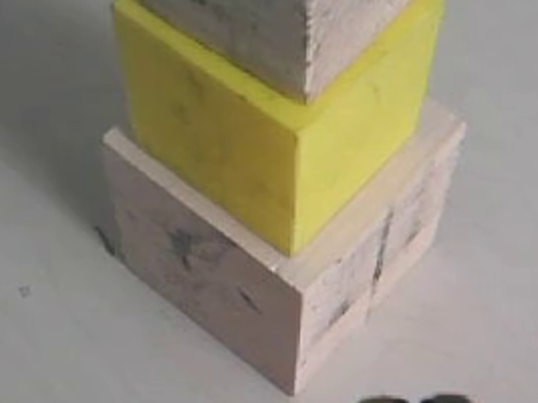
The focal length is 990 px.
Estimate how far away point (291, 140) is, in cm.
23.3
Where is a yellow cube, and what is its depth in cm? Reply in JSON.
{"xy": [281, 162], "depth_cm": 24.3}
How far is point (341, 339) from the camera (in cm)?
34.3
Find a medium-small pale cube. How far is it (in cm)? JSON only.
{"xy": [277, 309], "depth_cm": 29.2}
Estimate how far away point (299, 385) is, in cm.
33.4
